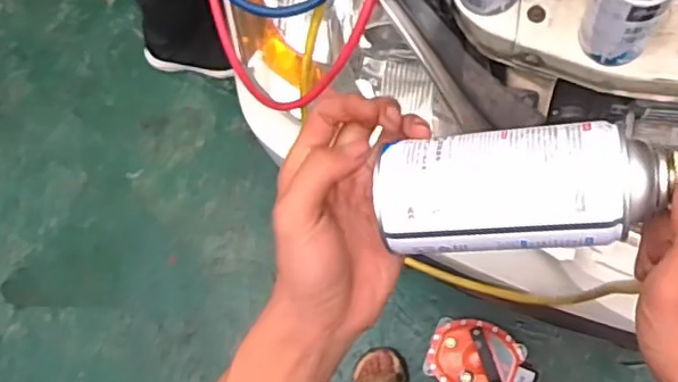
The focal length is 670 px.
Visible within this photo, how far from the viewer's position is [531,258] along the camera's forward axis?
0.814 meters

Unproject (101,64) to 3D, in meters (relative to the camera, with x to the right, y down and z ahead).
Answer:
(-0.551, -0.290, 1.642)

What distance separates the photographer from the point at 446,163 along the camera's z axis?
351 mm

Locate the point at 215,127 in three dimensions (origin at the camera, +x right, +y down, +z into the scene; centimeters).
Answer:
(-30.3, -15.1, 171.2)

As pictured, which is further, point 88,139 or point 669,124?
point 88,139

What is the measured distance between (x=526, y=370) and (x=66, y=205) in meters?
1.133

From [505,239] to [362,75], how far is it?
455 millimetres

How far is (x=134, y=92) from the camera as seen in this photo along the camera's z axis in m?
1.645

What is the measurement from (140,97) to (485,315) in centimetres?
95.6

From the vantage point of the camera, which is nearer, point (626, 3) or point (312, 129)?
point (312, 129)

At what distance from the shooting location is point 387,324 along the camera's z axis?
147.0 centimetres

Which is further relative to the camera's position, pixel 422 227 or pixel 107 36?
pixel 107 36

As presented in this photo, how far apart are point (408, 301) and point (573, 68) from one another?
89.6 centimetres

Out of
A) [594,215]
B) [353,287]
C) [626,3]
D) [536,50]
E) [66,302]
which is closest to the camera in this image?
[594,215]

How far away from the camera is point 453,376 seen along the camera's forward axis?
1.312 metres

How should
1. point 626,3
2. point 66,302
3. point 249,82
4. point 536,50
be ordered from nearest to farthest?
point 626,3 < point 536,50 < point 249,82 < point 66,302

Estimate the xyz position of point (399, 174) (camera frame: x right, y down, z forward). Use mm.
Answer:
(33, -8, 356)

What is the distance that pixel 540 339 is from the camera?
4.759 ft

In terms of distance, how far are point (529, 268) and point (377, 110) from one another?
0.504 meters

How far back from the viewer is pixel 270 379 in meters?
0.386

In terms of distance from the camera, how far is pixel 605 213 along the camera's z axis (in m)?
0.325

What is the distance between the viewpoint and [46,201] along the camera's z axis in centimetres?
164.8

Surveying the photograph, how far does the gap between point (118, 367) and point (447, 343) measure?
2.699ft
